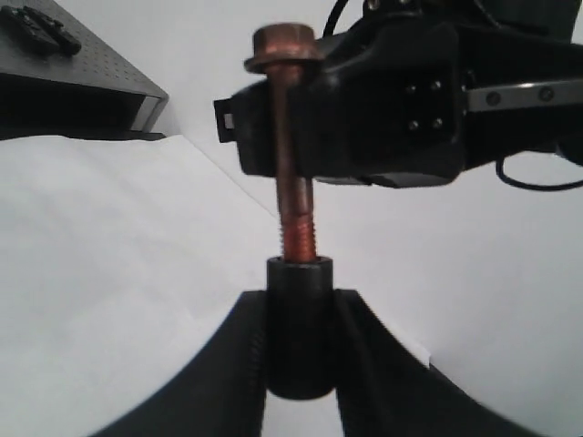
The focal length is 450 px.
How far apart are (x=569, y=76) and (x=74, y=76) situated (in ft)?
2.143

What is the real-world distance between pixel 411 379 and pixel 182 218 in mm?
555

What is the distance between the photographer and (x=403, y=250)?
29.16 inches

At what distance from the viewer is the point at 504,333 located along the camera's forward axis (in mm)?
705

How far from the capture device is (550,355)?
686 mm

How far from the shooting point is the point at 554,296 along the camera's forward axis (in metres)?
0.673

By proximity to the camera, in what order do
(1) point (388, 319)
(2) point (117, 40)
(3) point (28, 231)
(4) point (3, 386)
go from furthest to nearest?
(2) point (117, 40) → (1) point (388, 319) → (3) point (28, 231) → (4) point (3, 386)

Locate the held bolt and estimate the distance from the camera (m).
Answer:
(288, 145), 0.108 m

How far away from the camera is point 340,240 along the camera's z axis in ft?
2.549

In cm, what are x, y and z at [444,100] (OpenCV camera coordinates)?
(4.1, -2.7, 12.2)

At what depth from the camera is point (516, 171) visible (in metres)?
0.665

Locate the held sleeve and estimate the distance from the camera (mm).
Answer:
[298,337], 106 mm

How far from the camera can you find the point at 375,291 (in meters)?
0.768

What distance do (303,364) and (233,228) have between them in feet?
1.885

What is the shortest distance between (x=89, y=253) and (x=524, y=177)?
587mm

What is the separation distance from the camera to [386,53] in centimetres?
11.7

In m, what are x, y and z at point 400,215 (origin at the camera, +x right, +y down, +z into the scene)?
(0.176, 0.026, 0.733)

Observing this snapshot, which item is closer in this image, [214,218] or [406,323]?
[214,218]
